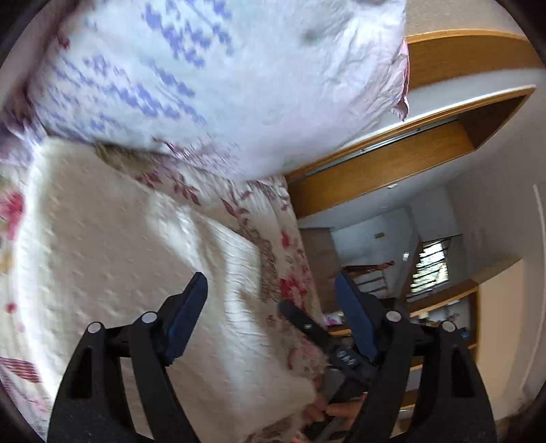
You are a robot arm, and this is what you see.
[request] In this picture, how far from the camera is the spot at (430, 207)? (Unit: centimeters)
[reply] 339
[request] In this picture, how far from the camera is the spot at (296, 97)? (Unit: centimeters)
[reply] 15
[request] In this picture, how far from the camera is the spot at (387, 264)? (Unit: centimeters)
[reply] 357
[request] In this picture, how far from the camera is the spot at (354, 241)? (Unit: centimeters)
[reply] 402
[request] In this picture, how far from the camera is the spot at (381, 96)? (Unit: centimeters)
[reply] 20
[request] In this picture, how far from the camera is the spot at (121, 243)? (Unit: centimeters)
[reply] 16
